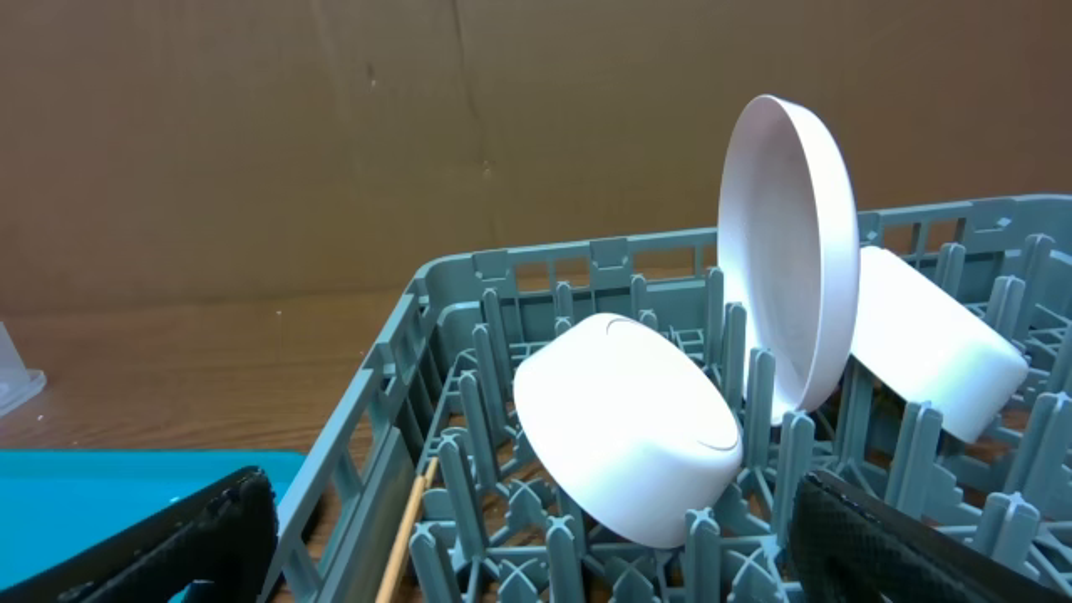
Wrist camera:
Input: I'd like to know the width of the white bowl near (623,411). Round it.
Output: 10 cm.
